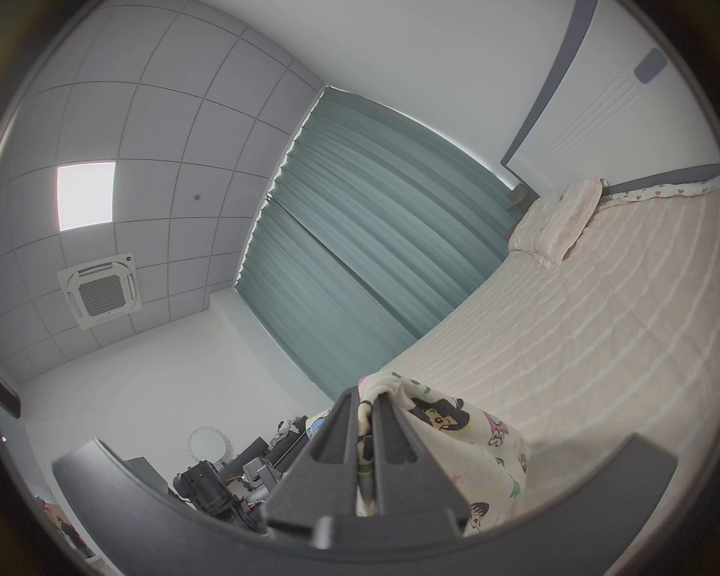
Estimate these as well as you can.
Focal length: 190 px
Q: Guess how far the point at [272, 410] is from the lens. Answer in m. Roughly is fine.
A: 2.37 m.
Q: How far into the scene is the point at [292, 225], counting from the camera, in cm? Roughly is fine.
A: 220 cm.
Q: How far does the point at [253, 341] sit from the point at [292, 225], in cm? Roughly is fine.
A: 176 cm.
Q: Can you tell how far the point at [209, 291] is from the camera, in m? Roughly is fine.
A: 2.64 m.
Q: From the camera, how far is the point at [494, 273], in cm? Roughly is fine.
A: 117 cm.
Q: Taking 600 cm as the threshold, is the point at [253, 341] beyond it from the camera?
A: No.
